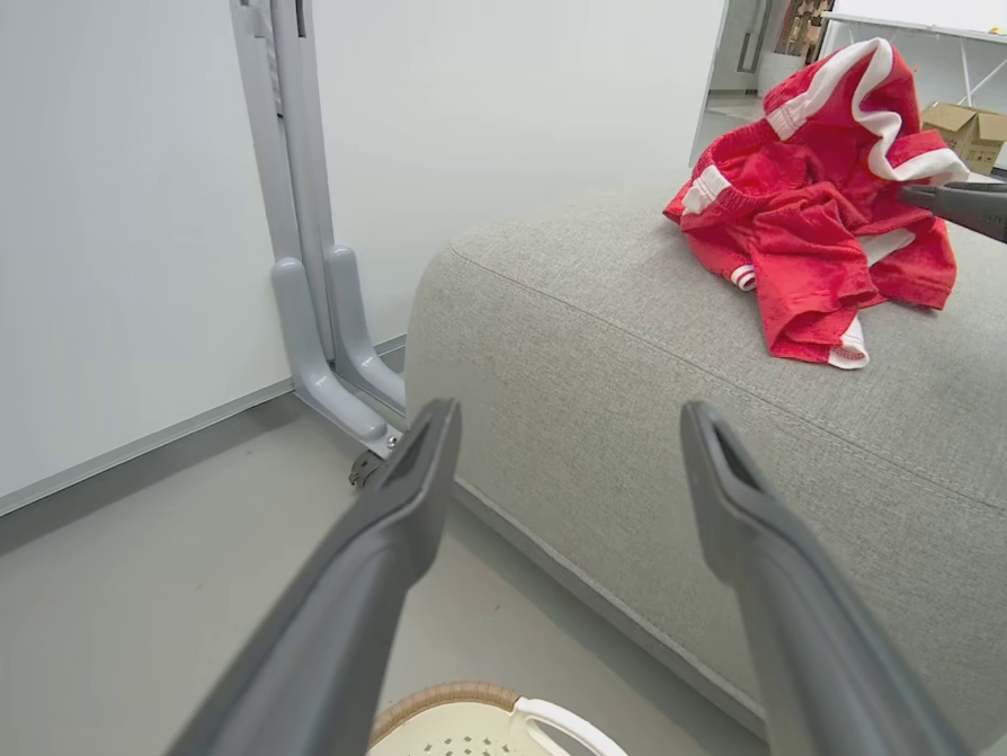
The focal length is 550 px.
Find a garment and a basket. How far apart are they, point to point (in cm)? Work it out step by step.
Garment: pixel (786, 210), depth ≈ 36.8 cm
Basket: pixel (461, 747), depth ≈ 35.6 cm
Gap across the image ≈ 41.7 cm
Depth gap = 36.8 − 35.6 = 1.2 cm
Straight-line distance = √(gap across the image² + depth gap²) = √(41.7² + 1.2²) = 41.7 cm
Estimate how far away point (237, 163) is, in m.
0.56
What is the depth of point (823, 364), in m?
0.35
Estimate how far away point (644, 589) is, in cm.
42.0
